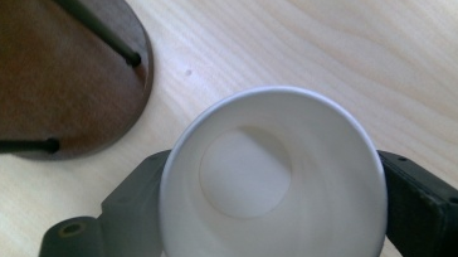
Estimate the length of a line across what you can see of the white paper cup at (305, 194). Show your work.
True size ≈ 6.5 cm
Opposite edges: (161, 194), (385, 194)
Size in the image = 385 - 161 = 224 px
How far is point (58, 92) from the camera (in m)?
0.147
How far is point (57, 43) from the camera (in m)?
0.147
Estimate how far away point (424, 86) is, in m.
0.169
